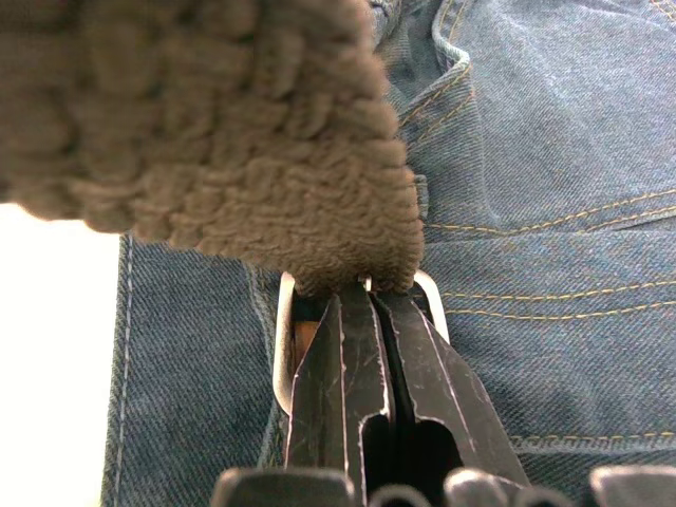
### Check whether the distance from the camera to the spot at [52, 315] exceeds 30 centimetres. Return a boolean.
false

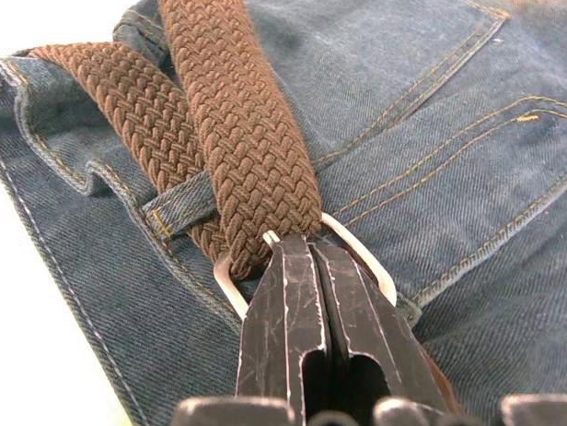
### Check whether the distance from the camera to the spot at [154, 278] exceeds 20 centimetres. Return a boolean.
false

